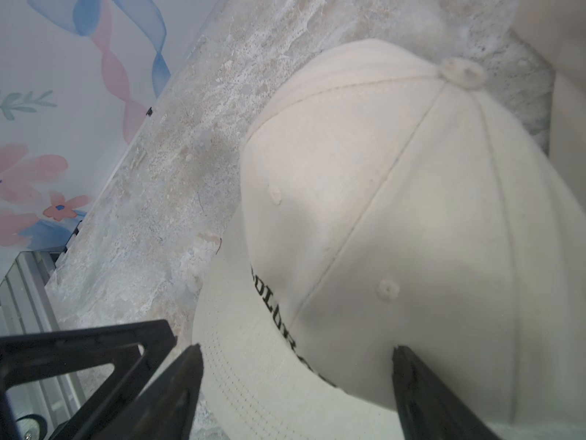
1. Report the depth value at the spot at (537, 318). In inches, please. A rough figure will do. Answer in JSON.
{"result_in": 3}
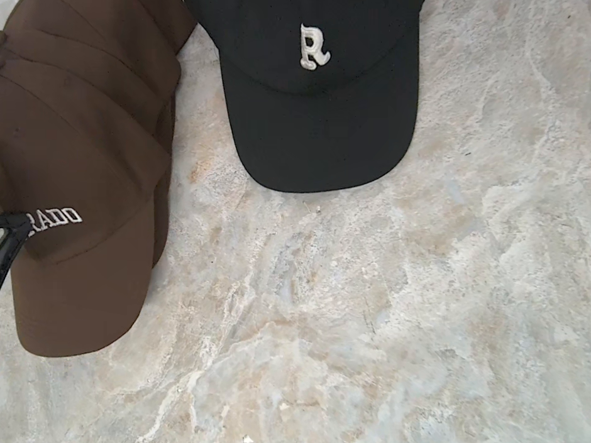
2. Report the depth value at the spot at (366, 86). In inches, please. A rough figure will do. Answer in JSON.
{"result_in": 14}
